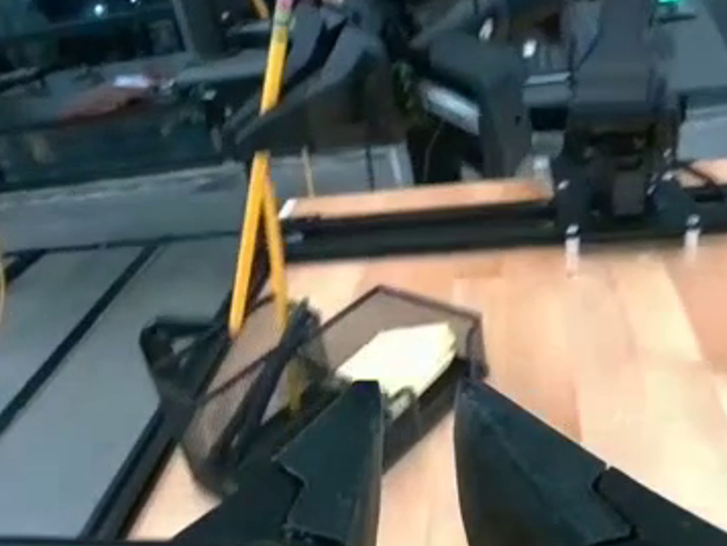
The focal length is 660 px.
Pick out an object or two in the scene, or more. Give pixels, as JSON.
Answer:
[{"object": "yellow pencil", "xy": [255, 186]}]

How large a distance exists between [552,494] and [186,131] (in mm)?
3639

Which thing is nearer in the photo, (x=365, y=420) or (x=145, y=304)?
(x=365, y=420)

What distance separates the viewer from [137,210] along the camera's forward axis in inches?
130.69

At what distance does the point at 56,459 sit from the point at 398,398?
1.676m

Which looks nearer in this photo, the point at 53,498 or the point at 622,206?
the point at 622,206

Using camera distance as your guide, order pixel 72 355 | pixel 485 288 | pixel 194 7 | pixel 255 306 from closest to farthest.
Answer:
pixel 255 306 < pixel 485 288 < pixel 194 7 < pixel 72 355

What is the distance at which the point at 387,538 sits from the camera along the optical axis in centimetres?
38.5

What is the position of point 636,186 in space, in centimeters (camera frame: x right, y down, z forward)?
(25.3, -8.0, 61.6)

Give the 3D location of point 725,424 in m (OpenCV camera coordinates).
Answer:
(0.231, 0.097, 0.416)

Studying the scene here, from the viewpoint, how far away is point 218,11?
3.439 feet

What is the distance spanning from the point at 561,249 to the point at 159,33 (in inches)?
124.54

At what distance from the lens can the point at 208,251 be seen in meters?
2.821

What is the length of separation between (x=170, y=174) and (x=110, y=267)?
923mm

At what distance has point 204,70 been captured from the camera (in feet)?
3.348

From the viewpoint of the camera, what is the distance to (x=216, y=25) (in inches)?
41.26

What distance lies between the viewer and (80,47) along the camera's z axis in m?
3.378

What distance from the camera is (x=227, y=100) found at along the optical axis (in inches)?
41.15
